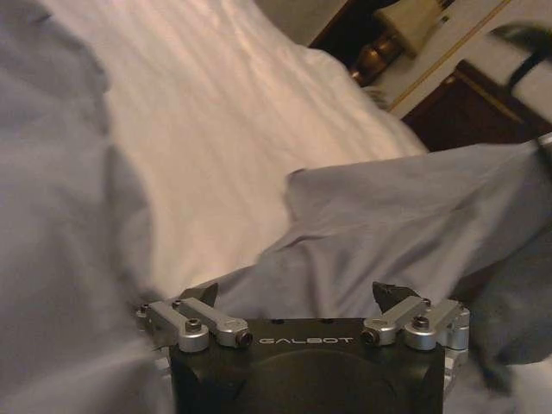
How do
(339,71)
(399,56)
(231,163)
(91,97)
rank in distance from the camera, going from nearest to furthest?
(91,97)
(231,163)
(339,71)
(399,56)

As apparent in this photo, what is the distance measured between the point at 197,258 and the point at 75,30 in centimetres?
25.2

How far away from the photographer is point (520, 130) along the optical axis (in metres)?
1.79

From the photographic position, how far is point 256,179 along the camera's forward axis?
1.324ft

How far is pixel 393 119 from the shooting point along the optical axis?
199.6 centimetres

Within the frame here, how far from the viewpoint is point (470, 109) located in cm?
203.4

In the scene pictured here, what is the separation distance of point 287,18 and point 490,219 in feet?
12.20

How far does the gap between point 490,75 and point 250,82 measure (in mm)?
2078

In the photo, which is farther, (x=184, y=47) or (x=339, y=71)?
(x=339, y=71)

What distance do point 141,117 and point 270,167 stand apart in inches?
7.12

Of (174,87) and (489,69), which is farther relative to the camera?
(489,69)

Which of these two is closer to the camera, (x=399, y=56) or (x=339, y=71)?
(x=339, y=71)

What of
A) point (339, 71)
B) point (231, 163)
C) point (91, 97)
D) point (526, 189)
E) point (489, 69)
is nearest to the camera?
point (91, 97)

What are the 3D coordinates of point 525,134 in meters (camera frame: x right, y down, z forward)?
(1.292, -0.396, 1.755)

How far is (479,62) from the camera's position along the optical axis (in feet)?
7.04

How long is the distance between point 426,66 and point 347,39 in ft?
4.32

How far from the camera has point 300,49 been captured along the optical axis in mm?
1684

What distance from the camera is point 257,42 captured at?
90.0 centimetres

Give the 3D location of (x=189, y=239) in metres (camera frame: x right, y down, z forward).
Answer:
(-0.070, 0.023, 0.271)

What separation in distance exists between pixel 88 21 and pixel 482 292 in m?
0.51

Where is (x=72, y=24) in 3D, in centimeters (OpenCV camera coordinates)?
(-19.8, -17.9, 32.4)

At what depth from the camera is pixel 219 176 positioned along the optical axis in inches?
13.87

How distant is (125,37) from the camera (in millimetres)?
391
